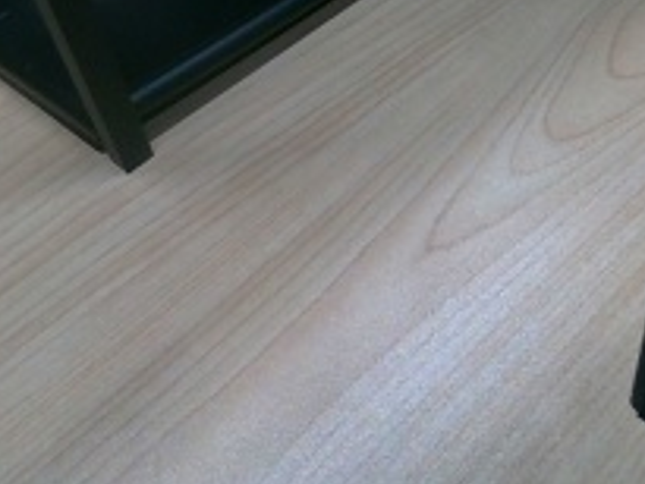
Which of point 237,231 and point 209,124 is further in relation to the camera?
point 209,124

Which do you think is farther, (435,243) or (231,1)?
(231,1)

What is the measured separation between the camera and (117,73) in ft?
0.678

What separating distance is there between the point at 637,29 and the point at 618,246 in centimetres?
10.1

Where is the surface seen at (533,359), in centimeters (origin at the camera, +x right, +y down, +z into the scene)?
(4.8, 2.7, 16.6)

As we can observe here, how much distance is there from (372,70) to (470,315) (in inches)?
4.42

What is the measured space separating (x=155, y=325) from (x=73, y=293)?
1.22 inches

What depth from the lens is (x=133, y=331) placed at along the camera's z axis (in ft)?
0.606

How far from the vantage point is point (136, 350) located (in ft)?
0.592

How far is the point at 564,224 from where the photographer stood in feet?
0.630

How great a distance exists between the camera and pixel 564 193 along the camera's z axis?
20.0cm

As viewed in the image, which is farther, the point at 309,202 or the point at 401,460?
the point at 309,202

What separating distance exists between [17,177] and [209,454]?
13.8 cm

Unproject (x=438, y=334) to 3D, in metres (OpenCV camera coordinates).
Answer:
(0.028, 0.023, 0.173)

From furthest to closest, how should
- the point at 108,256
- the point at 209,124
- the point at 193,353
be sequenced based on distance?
the point at 209,124 → the point at 108,256 → the point at 193,353

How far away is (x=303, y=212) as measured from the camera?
0.679 ft

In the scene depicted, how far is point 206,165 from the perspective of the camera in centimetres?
22.8

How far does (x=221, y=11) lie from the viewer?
0.269 metres

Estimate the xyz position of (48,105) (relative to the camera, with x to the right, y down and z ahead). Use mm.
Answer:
(-103, -52, 247)

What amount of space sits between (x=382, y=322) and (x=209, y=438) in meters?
0.052

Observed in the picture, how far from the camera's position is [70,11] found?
18.7cm

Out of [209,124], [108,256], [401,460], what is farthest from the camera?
[209,124]

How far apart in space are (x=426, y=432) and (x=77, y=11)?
14.6 centimetres
